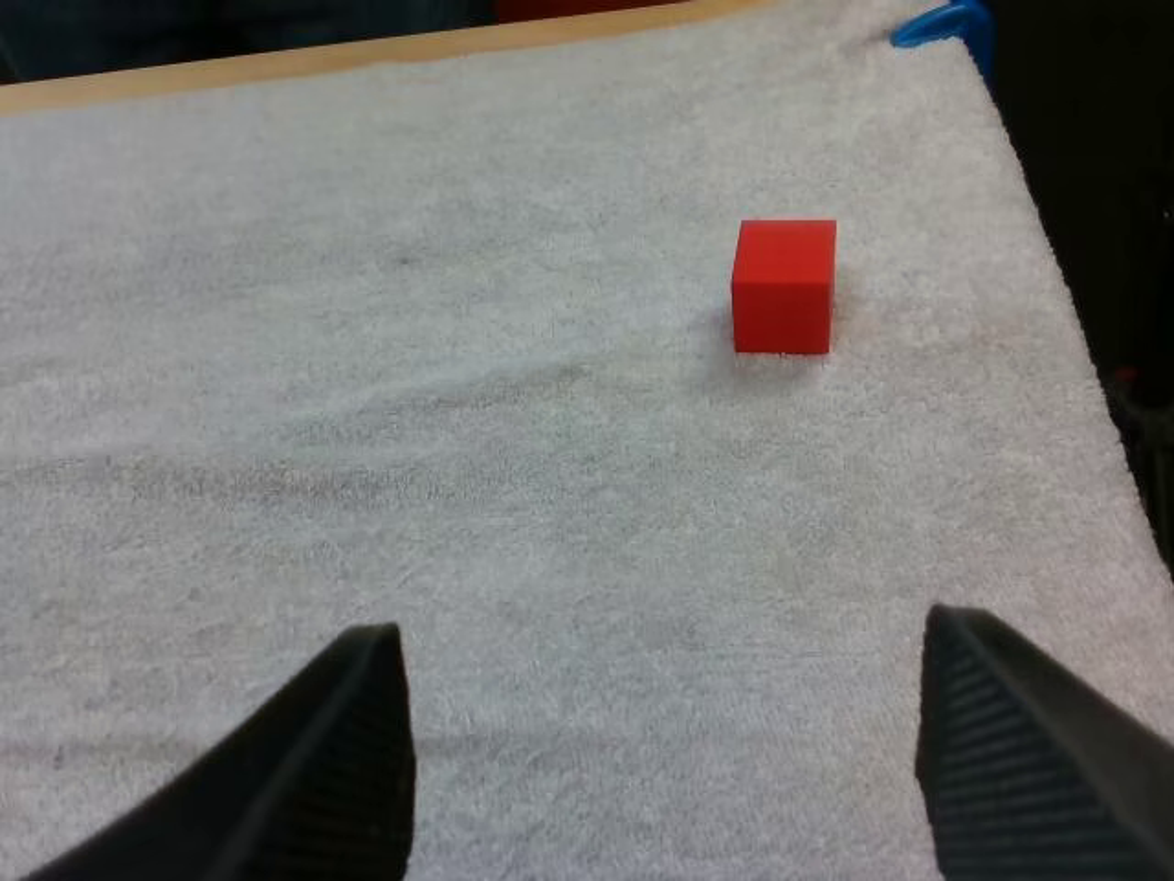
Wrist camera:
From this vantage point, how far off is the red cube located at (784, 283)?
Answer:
43cm
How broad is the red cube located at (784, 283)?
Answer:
4cm
